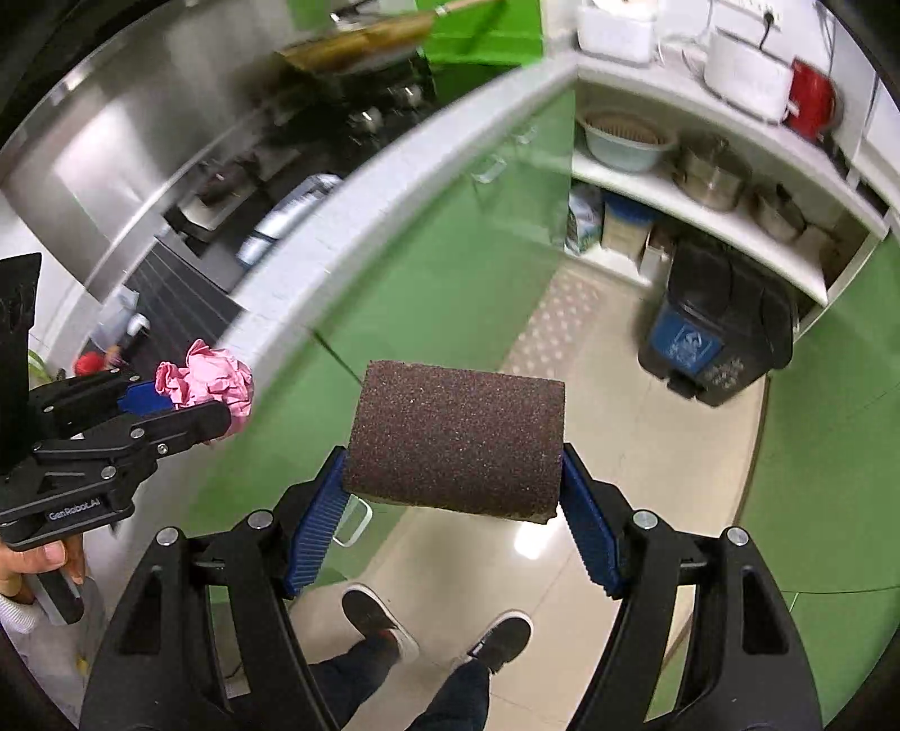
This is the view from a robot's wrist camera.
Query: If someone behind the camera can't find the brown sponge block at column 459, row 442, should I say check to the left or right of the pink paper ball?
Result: right
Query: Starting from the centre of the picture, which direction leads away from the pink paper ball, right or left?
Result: right
